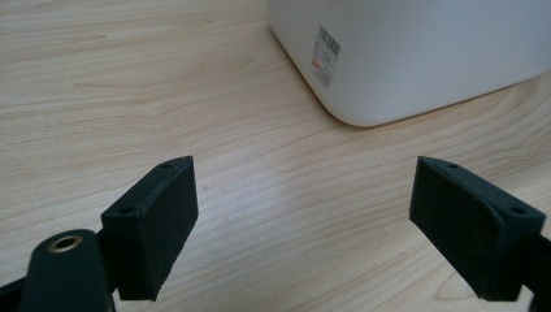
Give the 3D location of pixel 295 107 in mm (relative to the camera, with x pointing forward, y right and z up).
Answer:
(226, 16, 39)

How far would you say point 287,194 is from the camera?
18.3cm

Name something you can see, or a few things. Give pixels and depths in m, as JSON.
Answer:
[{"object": "small printed label", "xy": [325, 55], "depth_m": 0.187}]

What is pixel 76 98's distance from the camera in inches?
8.10

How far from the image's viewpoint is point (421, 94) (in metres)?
0.192

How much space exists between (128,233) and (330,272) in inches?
4.89

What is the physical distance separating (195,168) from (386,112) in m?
0.136

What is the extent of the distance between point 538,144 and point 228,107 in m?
0.258

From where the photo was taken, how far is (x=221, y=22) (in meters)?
0.277

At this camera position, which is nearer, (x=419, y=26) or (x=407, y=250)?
(x=419, y=26)

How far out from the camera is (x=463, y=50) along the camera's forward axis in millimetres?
165

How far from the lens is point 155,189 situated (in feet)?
0.242

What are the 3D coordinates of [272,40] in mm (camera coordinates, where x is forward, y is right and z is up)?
(270, -3, 111)

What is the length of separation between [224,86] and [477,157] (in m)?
0.208

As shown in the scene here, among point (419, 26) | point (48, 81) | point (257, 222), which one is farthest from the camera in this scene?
point (48, 81)

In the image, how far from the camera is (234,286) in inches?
5.88

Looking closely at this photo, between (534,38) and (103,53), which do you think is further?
(103,53)

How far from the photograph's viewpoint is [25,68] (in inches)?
8.49
